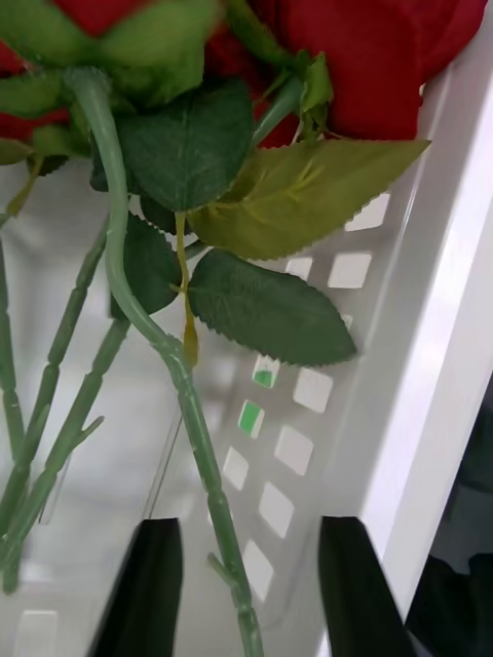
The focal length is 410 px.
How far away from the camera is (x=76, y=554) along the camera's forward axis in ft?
0.634

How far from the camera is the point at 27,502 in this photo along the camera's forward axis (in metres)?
0.185

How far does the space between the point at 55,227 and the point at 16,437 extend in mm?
97

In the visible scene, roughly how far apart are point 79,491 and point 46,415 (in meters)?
0.041

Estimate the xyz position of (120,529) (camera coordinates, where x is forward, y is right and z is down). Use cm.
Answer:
(20.2, -6.1, 10.0)

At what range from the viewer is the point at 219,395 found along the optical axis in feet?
0.701

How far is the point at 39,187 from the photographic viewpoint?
0.178 metres

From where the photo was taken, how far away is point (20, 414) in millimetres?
183

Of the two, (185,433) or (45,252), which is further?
(185,433)

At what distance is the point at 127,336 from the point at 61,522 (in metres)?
0.093

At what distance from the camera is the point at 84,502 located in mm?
193

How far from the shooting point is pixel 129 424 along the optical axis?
0.199m

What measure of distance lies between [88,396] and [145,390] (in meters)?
0.027

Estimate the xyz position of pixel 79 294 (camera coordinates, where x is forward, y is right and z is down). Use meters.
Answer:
(0.186, -0.075, -0.017)

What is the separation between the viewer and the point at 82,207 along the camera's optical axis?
18.4 cm

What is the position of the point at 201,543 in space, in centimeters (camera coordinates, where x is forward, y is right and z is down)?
(20.6, -2.0, 11.0)

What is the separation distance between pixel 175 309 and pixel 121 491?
0.094 m

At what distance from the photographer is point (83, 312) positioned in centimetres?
18.9

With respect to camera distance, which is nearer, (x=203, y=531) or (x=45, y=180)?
(x=45, y=180)

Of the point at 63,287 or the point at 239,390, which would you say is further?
the point at 239,390
